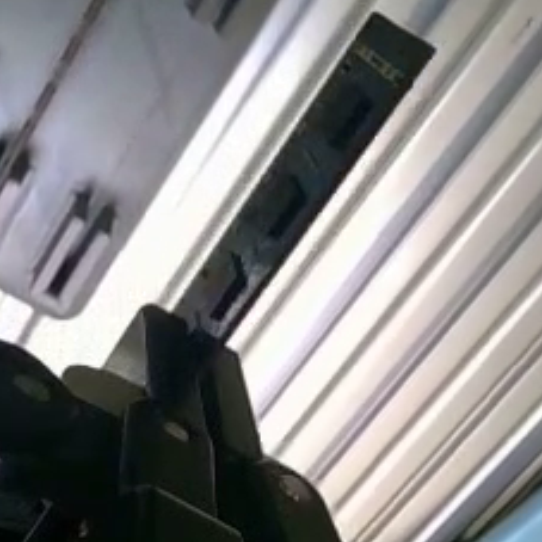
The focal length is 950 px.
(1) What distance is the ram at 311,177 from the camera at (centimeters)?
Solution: Roughly 13.6 centimeters.
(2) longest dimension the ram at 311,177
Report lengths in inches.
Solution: Roughly 2.0 inches.
